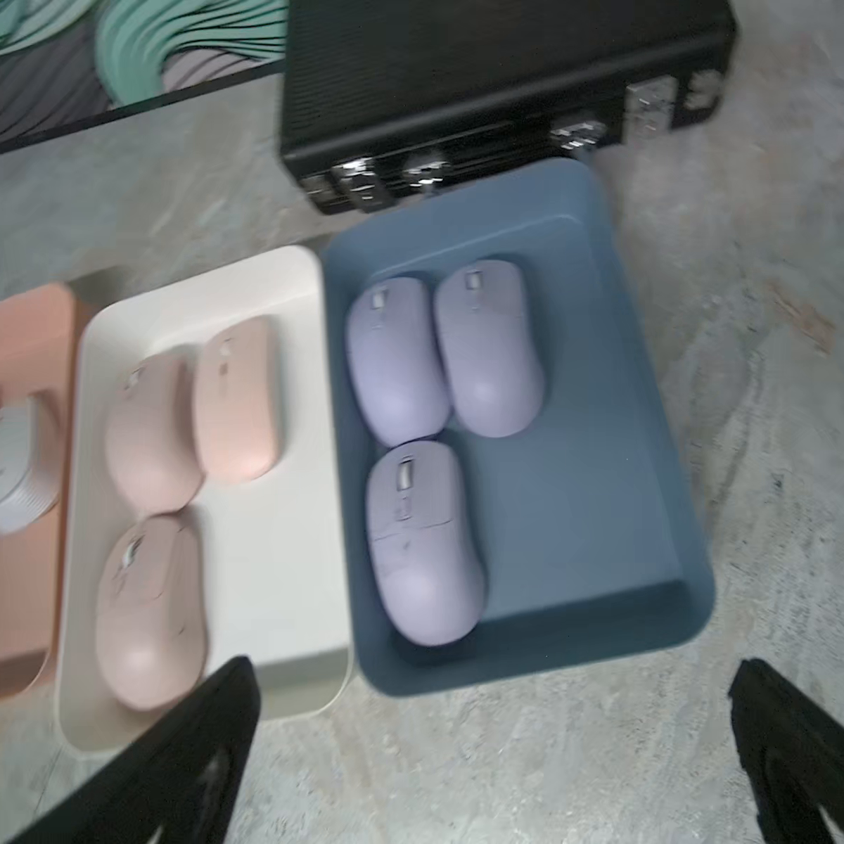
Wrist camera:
Prompt: how far ahead along the gripper direction is the blue tray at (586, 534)
A: 103 millimetres
B: 246 millimetres
C: 159 millimetres
Response: C

Prompt: how far ahead along the gripper direction is the black latched case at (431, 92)
A: 101 millimetres
B: 174 millimetres
C: 299 millimetres
D: 59 millimetres
Response: C

Prompt: What planar move lines the claw up with the black latched case, no forward motion?
A: 38 millimetres left, 127 millimetres down
B: 38 millimetres right, 127 millimetres up
C: 38 millimetres left, 127 millimetres up
D: 38 millimetres right, 127 millimetres down
Response: C

Prompt: Left or right of the gripper: the blue tray?
A: left
B: right
Response: B

